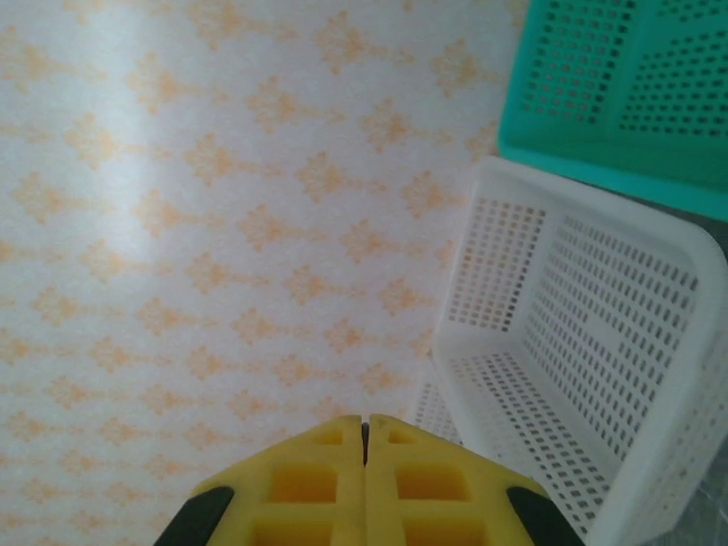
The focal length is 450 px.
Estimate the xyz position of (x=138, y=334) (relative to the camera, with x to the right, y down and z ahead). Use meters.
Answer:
(-0.305, 0.087, 0.585)

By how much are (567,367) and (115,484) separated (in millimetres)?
704

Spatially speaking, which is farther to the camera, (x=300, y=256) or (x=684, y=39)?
(x=300, y=256)

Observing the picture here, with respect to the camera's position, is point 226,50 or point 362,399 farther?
point 362,399

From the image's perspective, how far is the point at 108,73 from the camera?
0.442m

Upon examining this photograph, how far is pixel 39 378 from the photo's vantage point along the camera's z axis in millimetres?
601

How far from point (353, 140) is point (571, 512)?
410 millimetres

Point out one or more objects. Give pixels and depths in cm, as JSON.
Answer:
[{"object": "wall", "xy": [172, 171], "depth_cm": 49.3}]

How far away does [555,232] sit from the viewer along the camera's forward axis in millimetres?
515

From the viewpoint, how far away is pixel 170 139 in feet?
1.567

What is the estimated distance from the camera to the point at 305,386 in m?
0.652

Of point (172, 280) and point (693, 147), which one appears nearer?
point (693, 147)

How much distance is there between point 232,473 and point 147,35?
488mm

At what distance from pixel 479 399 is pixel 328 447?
44.1cm

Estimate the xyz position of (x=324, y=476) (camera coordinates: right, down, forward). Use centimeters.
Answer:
(-0.7, 3.3, 7.1)

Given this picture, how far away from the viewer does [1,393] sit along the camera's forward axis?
606 millimetres

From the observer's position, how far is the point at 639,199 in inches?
12.78

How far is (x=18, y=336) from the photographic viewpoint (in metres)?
0.568
